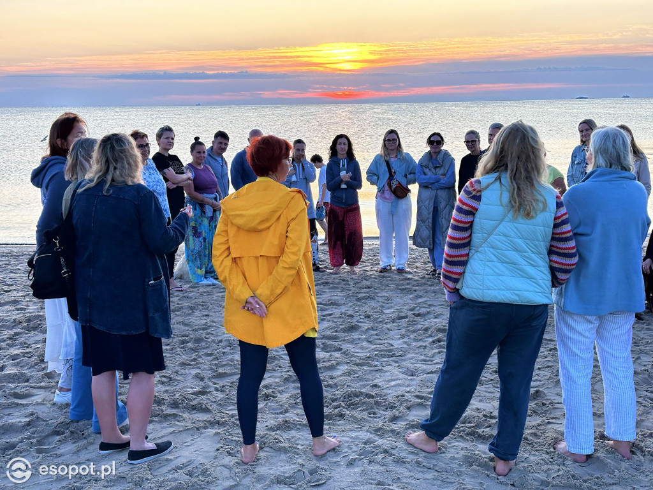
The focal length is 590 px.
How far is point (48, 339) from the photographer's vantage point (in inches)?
165

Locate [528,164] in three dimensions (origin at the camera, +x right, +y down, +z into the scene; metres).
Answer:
(1.01, -0.40, 2.93)

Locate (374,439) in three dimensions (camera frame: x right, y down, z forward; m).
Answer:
(0.30, 1.21, 3.65)

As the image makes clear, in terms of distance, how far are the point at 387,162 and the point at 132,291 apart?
551cm

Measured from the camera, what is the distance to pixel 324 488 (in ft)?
10.3

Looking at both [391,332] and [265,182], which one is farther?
[391,332]

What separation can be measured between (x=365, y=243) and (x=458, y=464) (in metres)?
7.17

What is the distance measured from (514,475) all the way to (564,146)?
39102mm

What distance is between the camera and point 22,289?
7305 mm

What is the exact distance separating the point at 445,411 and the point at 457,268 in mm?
864

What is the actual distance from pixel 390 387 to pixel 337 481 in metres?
1.34

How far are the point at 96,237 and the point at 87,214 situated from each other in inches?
5.1

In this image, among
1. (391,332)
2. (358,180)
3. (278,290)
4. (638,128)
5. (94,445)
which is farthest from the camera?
(638,128)

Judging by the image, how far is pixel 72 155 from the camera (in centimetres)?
346

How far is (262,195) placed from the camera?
3055mm

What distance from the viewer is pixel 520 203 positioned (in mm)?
2891

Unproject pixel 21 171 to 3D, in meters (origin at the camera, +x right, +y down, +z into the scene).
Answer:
(-14.02, -3.38, 26.95)

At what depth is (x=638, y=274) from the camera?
3.28 metres

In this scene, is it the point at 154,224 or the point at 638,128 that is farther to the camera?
the point at 638,128

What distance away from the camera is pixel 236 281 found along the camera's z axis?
10.3 ft

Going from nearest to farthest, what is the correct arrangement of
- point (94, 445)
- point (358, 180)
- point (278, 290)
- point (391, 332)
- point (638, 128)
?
point (278, 290)
point (94, 445)
point (391, 332)
point (358, 180)
point (638, 128)

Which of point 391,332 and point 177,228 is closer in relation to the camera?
point 177,228

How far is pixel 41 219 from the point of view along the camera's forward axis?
3391 millimetres
